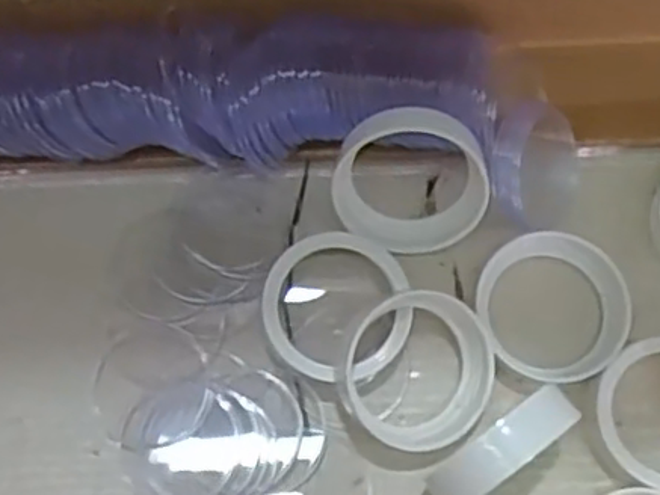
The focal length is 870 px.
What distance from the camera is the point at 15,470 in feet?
1.001

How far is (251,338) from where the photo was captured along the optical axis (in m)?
0.316

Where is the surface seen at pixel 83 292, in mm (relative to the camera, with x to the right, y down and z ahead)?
(-91, 16, 320)

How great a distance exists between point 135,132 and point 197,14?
47 millimetres

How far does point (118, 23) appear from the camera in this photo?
30.3cm

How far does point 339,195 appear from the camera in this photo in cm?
30.9

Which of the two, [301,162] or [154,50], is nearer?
[154,50]

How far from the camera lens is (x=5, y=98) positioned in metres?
0.302

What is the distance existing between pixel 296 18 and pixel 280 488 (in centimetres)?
16.5

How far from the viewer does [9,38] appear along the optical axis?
305 mm

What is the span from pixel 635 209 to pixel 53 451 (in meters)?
0.232

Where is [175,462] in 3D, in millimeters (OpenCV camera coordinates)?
(-54, 76, 305)

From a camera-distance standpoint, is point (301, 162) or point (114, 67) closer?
point (114, 67)

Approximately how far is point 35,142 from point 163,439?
0.380ft

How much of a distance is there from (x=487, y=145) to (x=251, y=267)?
0.316 ft

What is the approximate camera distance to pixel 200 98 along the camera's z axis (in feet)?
0.972

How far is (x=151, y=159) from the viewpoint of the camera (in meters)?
0.340

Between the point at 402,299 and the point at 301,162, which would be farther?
the point at 301,162

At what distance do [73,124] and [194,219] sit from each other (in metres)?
0.056

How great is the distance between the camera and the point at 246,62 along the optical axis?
0.300 m

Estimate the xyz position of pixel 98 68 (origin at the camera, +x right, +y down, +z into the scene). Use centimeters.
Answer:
(-8.1, -6.3, 30.5)
